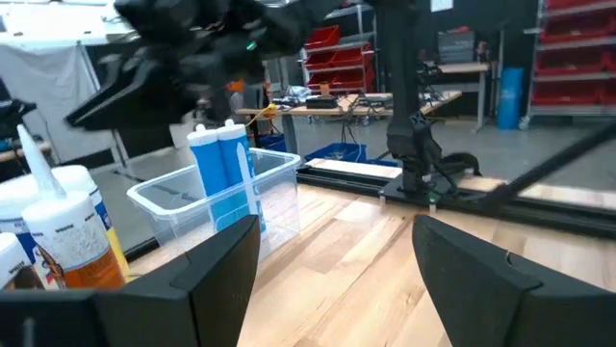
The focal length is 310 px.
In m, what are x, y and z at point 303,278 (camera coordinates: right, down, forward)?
(-0.011, 0.156, 0.479)

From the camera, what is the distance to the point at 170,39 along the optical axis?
29.0cm

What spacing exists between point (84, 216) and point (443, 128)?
14.136 ft

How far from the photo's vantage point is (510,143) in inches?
129.32

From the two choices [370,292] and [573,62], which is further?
[573,62]

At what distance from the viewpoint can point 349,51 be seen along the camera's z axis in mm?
4663

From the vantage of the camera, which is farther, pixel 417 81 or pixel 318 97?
pixel 318 97

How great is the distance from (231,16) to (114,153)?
15.345 feet

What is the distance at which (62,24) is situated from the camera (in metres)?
3.78

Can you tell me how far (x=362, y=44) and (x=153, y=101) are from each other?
4735 millimetres

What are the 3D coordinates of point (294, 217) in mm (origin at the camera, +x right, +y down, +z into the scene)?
(-31, 76, 578)

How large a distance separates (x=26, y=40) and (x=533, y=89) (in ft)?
19.38

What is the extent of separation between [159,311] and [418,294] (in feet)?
1.40

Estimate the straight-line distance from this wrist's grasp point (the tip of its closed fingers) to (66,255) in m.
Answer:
0.29

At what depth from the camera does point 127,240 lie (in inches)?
92.94

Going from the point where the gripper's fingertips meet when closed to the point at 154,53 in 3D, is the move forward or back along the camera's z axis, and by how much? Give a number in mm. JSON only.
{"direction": "forward", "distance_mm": 193}

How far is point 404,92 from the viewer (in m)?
0.57

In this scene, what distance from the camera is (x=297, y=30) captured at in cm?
38.1

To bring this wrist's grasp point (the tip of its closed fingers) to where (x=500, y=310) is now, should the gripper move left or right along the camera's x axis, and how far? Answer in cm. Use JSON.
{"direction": "right", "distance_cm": 3.0}

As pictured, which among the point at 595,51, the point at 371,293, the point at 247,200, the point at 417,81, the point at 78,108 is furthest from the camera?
the point at 595,51

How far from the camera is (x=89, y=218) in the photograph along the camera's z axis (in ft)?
0.93

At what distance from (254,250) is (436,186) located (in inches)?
24.16

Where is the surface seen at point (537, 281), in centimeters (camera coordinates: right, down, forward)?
(4.5, 2.1, 6.1)

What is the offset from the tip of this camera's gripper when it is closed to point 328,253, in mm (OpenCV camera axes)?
(21, 111, 420)

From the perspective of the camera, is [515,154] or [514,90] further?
[514,90]

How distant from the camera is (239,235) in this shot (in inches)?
3.38

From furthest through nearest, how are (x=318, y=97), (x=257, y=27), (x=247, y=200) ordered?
(x=318, y=97)
(x=247, y=200)
(x=257, y=27)
